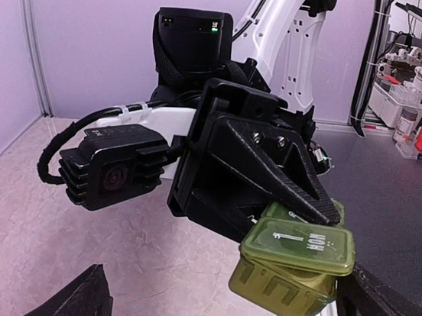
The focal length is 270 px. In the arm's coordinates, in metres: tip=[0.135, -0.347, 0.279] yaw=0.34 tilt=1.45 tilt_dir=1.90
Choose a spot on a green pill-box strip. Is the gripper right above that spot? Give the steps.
Green pill-box strip: at (298, 257)
Spot straight below the gripper: (221, 280)
Error right in the image: about 0.025 m
Error up in the image: about -0.002 m
Image right, in the arm's axes = (cos(yaw), sin(yaw)) = (cos(0.34), sin(0.34)) = (0.943, 0.333)
Image up, in the arm's axes = (-sin(yaw), cos(yaw)) = (-0.333, 0.943)
Move = error right * image right + error up * image up = 0.025 * (0.943, 0.333) + (-0.002) * (-0.333, 0.943) = (0.024, 0.006) m
Target = tip + move = (0.135, -0.347) + (0.024, 0.006) = (0.159, -0.341) m
Length of the move = sqrt(0.024^2 + 0.006^2) = 0.025 m
Lined up (within 0.02 m)? 0.025 >= 0.02, so no
